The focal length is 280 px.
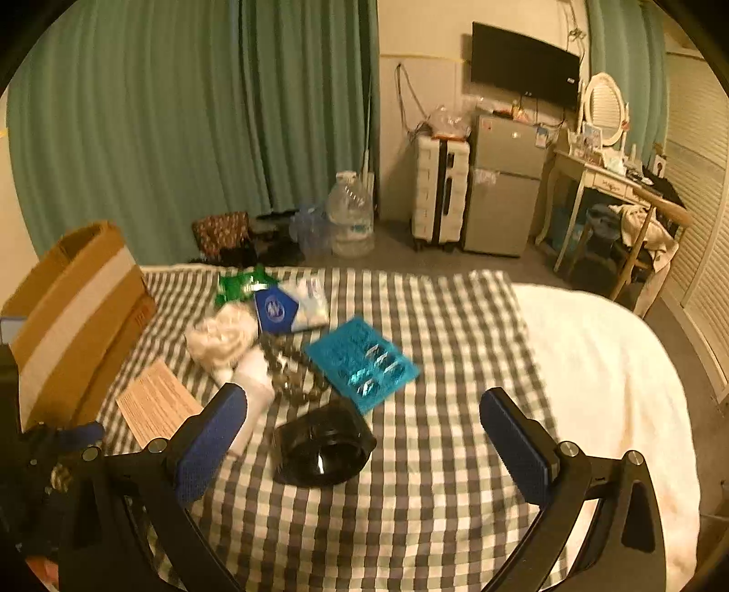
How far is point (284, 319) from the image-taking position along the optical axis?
0.912 feet

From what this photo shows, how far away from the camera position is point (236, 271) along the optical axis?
366 mm

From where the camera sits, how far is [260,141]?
1626 mm

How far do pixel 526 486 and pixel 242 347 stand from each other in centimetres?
24.2

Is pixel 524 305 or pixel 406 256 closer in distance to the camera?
pixel 524 305

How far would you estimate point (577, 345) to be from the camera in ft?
0.82

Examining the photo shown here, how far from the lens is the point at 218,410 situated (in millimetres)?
80

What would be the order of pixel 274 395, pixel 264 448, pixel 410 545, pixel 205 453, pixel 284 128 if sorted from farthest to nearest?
1. pixel 284 128
2. pixel 274 395
3. pixel 264 448
4. pixel 410 545
5. pixel 205 453

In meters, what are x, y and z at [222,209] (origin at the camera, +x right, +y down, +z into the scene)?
(-0.911, -0.620, 1.571)

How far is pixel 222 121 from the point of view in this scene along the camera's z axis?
129.3 centimetres

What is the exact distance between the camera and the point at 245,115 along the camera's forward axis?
1459mm

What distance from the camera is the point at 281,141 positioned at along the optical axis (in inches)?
64.82

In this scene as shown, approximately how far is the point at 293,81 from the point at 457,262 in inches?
61.41

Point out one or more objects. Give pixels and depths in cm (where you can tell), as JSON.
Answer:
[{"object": "dressing table", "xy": [611, 181]}, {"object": "small fridge", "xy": [503, 181], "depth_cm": 120.2}, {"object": "blue packet", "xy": [361, 361], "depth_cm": 24.7}, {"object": "water jug", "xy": [351, 218]}]

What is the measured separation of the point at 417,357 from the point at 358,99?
175.5 cm

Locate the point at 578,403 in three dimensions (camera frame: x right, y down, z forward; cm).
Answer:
(20.7, 9.4, 20.1)

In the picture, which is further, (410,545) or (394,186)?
(394,186)

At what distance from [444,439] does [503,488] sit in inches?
2.57
